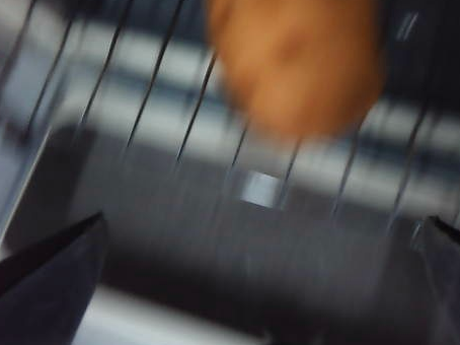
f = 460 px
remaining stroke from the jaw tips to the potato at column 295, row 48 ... 0.03 metres.
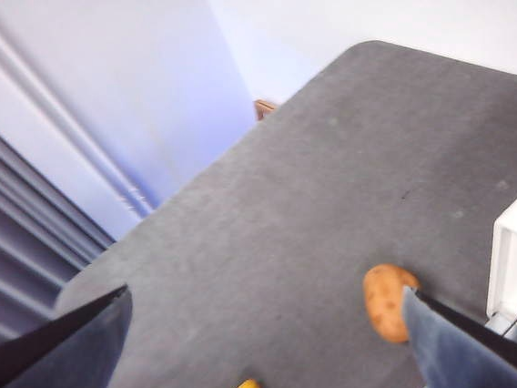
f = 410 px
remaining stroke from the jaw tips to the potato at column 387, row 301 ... 0.26 metres.
